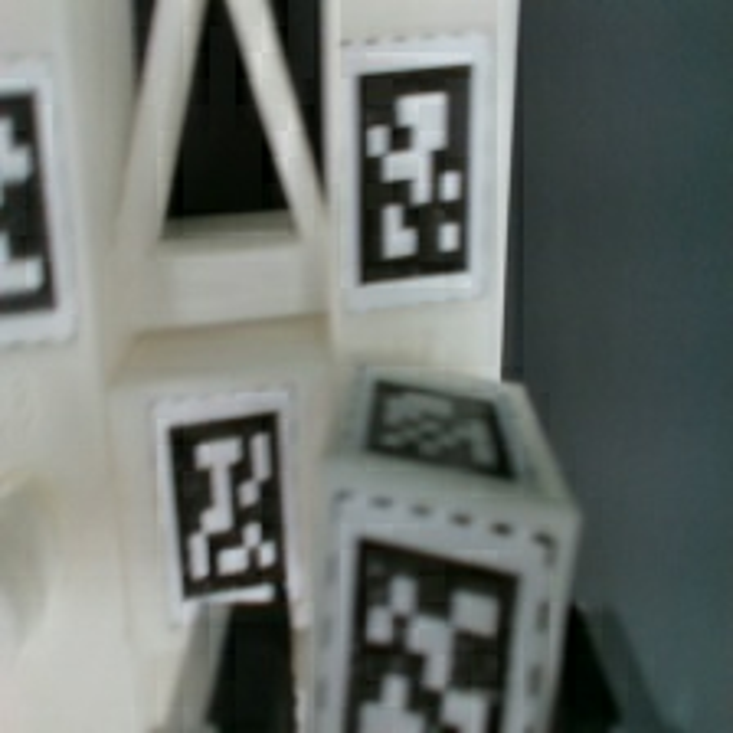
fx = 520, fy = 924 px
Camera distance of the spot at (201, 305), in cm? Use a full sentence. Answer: Measured from the camera, the spot at (201, 305) is 9.7 cm away.
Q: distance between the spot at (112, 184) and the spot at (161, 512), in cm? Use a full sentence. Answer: Measured point to point, the spot at (112, 184) and the spot at (161, 512) are 3.4 cm apart.
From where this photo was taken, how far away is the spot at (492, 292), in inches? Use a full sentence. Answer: The z-distance from the camera to the spot at (492, 292) is 3.7 in.
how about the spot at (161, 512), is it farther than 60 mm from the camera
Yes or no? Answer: Yes
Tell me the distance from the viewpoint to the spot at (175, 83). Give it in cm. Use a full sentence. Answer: Relative to the camera, the spot at (175, 83) sits at a depth of 9.3 cm.
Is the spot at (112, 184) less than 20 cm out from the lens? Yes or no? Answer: Yes
